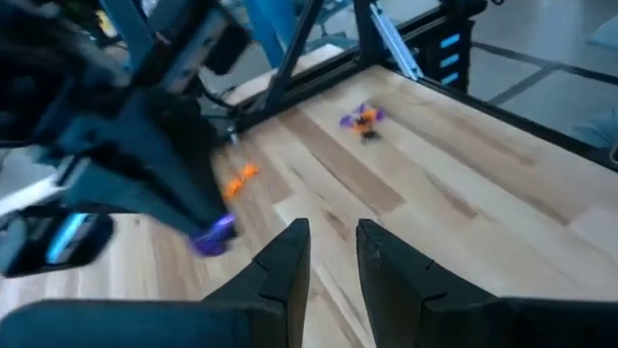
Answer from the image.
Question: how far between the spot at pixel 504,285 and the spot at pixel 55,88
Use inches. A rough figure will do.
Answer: ~14 inches

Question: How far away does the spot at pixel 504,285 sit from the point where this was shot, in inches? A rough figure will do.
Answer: ~11 inches

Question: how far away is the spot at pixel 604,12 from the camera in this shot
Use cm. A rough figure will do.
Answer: ~223 centimetres

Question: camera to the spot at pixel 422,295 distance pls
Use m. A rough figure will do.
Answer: ~0.06 metres

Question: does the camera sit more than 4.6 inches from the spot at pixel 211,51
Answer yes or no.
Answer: yes

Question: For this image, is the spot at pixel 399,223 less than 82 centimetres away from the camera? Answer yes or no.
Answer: yes

